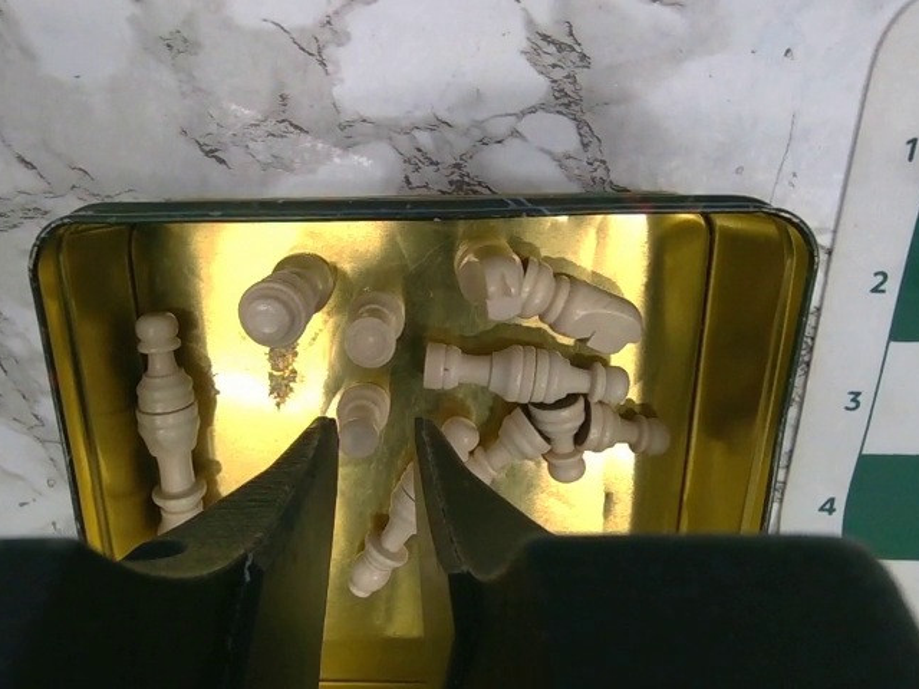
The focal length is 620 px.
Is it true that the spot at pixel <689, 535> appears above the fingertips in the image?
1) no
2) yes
1

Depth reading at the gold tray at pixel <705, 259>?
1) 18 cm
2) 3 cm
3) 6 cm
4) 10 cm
1

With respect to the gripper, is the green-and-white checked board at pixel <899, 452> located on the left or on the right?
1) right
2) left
1

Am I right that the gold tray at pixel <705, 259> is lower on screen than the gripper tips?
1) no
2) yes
1

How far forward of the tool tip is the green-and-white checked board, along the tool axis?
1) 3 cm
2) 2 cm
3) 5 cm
2

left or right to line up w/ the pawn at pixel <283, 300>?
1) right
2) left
2

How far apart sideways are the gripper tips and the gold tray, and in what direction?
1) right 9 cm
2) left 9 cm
1

